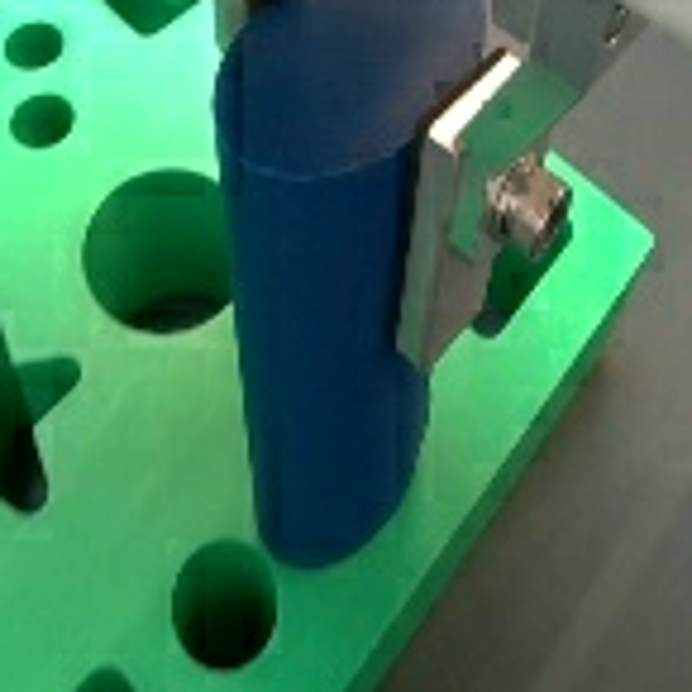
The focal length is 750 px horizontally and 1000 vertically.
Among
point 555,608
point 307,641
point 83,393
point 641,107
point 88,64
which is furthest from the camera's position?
point 641,107

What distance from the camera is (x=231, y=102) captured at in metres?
0.120

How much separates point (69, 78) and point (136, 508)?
0.134 meters

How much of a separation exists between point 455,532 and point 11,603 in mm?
115

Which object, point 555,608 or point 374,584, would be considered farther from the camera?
point 555,608

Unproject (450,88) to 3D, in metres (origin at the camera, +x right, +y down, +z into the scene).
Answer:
(0.016, -0.030, 0.120)

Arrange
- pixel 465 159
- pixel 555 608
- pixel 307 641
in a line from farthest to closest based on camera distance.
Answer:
pixel 555 608, pixel 307 641, pixel 465 159

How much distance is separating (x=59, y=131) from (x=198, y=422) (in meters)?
0.116

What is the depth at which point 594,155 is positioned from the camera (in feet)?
1.139

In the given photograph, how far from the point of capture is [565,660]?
0.784 ft

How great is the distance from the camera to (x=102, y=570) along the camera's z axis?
186 mm

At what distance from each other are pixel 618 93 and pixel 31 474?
0.294 m

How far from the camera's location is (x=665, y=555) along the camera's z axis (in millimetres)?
259

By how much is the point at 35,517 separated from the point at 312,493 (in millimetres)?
79

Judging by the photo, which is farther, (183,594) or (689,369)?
(689,369)

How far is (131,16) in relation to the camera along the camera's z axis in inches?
12.11

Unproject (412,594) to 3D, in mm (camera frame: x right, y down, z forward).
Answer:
(17, 48, 192)

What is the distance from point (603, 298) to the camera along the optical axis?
0.796ft

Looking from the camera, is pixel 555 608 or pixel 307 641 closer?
pixel 307 641

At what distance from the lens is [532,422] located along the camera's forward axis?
8.65 inches

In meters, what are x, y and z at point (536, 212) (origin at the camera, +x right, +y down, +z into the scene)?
(0.026, -0.014, 0.107)

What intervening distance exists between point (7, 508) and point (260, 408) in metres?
0.085

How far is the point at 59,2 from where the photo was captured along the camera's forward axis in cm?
28.5
